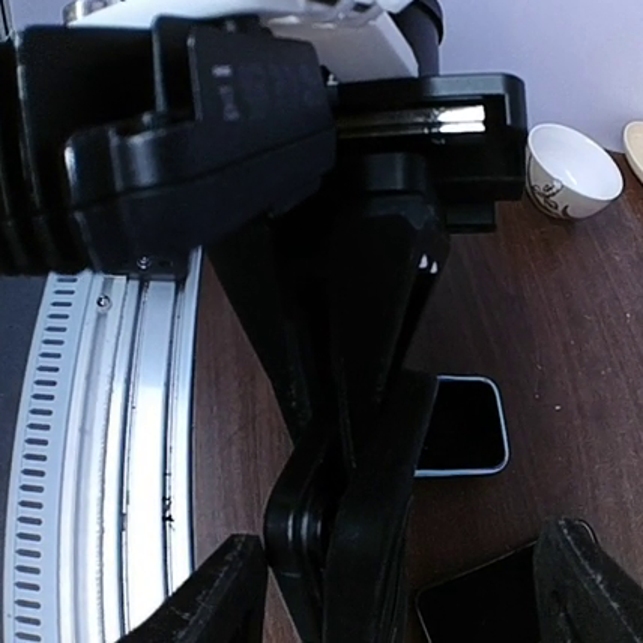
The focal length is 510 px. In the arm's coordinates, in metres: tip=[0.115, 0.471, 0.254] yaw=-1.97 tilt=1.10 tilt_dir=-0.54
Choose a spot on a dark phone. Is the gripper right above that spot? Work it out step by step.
Dark phone: at (486, 604)
Where the gripper would land: (400, 551)
Error right in the picture ≈ 0.122 m
Error up in the picture ≈ -0.005 m
Picture right, in the arm's axes = (cos(yaw), sin(yaw)) = (cos(-1.97), sin(-1.97)) = (-0.389, -0.921)
Picture up, in the arm's axes = (-sin(yaw), cos(yaw)) = (0.921, -0.389)
Move = error right × picture right + error up × picture up = 0.122 × (-0.389, -0.921) + (-0.005) × (0.921, -0.389) = (-0.052, -0.110) m
New position = tip + move = (0.115, 0.471) + (-0.052, -0.110) = (0.063, 0.361) m
Distance to move = √((-0.052)² + (-0.110)²) = 0.122 m
Lined up (within 0.02 m)? 0.122 ≥ 0.02, so no
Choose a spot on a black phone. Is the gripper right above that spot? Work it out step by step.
Black phone: at (466, 440)
Where the gripper would land: (400, 551)
Error right in the picture ≈ 0.111 m
Error up in the picture ≈ 0.114 m
Picture right, in the arm's axes = (cos(yaw), sin(yaw)) = (cos(-1.97), sin(-1.97)) = (-0.389, -0.921)
Picture up, in the arm's axes = (-sin(yaw), cos(yaw)) = (0.921, -0.389)
Move = error right × picture right + error up × picture up = 0.111 × (-0.389, -0.921) + 0.114 × (0.921, -0.389) = (0.062, -0.147) m
New position = tip + move = (0.115, 0.471) + (0.062, -0.147) = (0.177, 0.324) m
Distance to move = √(0.062² + (-0.147)²) = 0.160 m
Lined up (within 0.02 m)? 0.160 ≥ 0.02, so no
